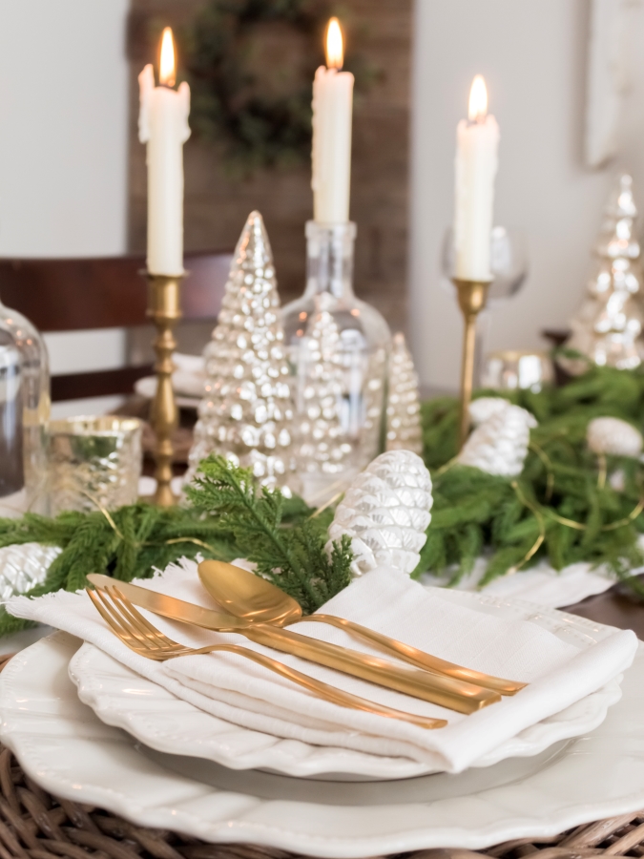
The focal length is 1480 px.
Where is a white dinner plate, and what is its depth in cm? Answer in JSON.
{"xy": [318, 760], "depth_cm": 53.5}
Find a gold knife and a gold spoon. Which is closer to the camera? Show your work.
Gold knife: pixel (314, 650), depth ≈ 60.9 cm
Gold spoon: pixel (290, 612), depth ≈ 67.2 cm
Comparison: 60.9 < 67.2
Closer: gold knife
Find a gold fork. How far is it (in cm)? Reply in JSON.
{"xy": [172, 650], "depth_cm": 62.1}
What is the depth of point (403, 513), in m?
0.727
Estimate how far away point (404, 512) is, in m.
0.727
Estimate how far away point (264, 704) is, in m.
0.575
